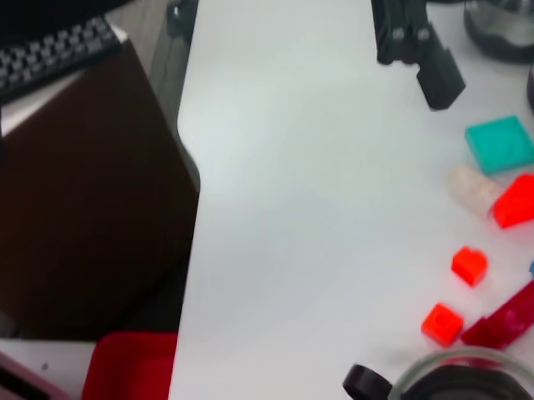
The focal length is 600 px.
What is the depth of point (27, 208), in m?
0.805
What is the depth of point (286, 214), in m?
0.366
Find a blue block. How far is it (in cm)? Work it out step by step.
Location: (500, 144)
Edge pixels: (472, 152), (529, 137)
Size in pixels = √((529 − 472)² + (152 − 137)²) = 59 px
True size ≈ 3.4 cm
Depth = focal length × true size ÷ size in pixels = 600 × 3.4 ÷ 59 = 34.6 cm
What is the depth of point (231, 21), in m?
0.476
